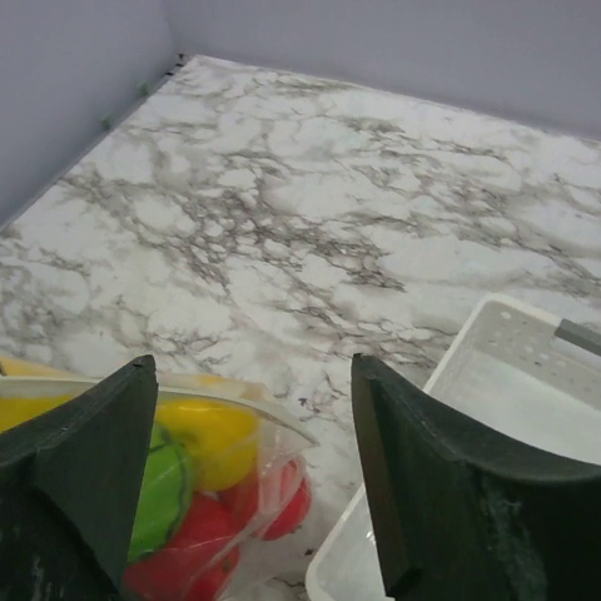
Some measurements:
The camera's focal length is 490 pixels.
Does dragging the grey handle leftward take it away from the middle of the image? Answer: no
Do you agree or disagree: the gripper isn't to the right of the grey handle in the wrist camera image. Answer: agree
